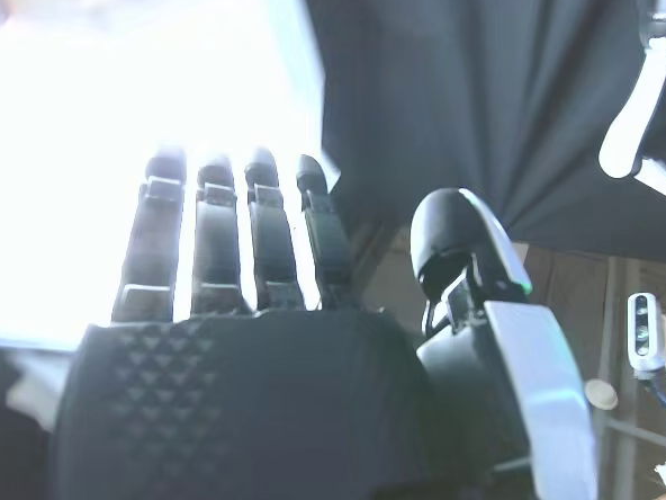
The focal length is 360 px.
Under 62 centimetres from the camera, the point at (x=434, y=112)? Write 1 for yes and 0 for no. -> 0
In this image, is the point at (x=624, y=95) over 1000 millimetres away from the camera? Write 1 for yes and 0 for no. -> 0
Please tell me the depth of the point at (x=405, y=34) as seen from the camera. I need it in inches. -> 30.2 inches.
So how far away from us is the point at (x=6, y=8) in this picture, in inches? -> 5.4 inches.
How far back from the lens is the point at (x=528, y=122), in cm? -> 80.1 centimetres.
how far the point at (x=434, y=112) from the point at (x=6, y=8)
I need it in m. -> 0.845 metres.
